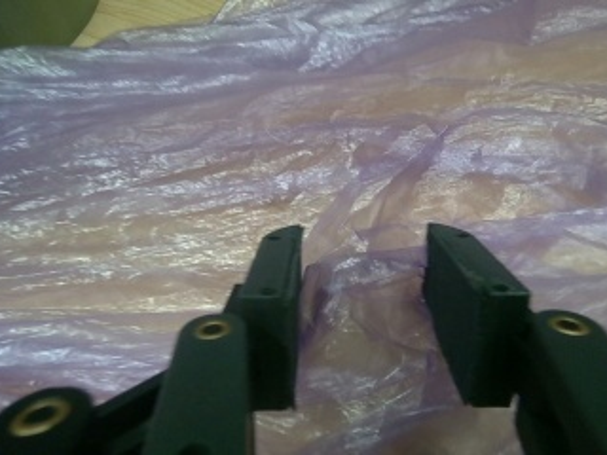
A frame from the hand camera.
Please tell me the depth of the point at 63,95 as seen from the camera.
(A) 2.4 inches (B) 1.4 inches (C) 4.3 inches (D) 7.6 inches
D

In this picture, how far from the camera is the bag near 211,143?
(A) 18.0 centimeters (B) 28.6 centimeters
A

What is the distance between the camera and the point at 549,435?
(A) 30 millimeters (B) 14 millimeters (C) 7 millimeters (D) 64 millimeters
D

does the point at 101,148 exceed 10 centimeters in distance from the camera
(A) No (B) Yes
B

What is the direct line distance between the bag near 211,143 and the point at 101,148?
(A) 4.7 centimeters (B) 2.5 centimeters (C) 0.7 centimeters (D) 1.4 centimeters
A

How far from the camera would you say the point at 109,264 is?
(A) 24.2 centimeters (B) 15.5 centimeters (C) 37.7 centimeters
B

